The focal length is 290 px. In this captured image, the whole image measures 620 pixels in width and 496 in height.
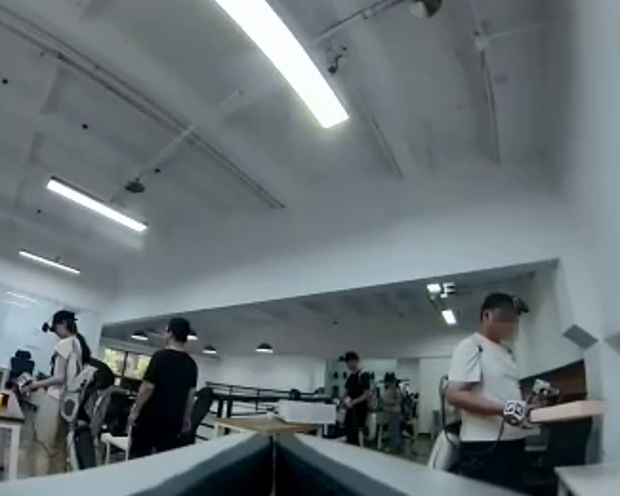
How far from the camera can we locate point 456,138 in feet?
8.59

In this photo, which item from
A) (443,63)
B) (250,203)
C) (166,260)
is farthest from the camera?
(166,260)

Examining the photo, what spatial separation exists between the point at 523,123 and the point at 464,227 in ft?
3.38

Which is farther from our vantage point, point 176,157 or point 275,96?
point 176,157

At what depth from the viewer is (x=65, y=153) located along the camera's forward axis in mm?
3034

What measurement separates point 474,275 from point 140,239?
5446 millimetres

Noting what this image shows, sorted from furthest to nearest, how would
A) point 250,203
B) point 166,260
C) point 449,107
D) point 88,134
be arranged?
point 166,260
point 250,203
point 88,134
point 449,107

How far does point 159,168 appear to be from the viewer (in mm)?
3331

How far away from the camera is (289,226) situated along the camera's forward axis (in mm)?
3618

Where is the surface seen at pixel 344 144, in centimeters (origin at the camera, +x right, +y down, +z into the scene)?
(35.8, -106.3, 292.4)

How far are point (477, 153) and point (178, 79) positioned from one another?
111.34 inches

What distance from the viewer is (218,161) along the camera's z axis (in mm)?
3010

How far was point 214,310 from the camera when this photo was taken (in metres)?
3.78

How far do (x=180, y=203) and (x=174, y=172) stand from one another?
70.1cm

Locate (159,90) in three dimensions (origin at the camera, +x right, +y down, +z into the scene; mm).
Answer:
(-1291, -1448, 2246)

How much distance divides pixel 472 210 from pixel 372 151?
1.14 m

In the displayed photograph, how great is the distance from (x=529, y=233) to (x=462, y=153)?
3.420 ft

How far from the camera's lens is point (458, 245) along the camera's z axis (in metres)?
2.44

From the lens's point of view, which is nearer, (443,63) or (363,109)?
(443,63)

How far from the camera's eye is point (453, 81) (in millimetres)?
2087

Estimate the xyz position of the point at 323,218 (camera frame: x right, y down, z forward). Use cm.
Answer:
(15.7, -34.6, 337.7)

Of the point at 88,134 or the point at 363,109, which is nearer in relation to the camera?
the point at 363,109

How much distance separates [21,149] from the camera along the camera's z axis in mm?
2827
